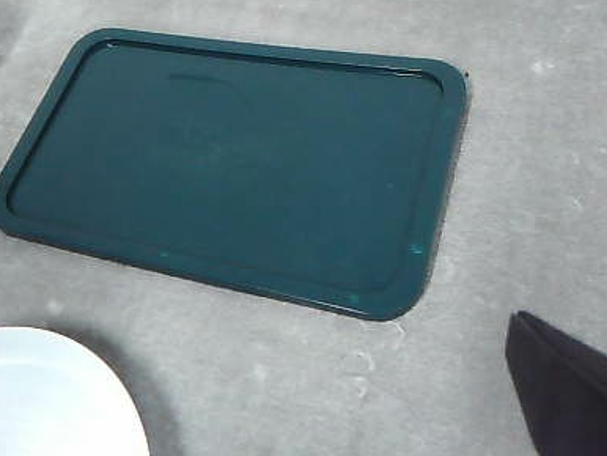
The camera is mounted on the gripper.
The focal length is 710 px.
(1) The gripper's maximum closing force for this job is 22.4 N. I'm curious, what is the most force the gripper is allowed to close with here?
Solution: The gripper may close with at most 22.4 N.
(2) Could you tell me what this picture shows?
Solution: A dark teal tray with a raised rim lies on a mottled grey surface, with part of a white round dish at the lower left and a dark gripper tip at the lower right.
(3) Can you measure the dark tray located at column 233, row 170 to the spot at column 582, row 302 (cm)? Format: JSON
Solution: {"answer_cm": 19.4}
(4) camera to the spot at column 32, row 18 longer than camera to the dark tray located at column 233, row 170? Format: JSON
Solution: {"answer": true}
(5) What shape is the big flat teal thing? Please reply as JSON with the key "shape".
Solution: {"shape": "rectangle with rounded corners"}
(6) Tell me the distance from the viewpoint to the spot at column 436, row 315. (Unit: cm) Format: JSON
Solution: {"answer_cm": 36.0}
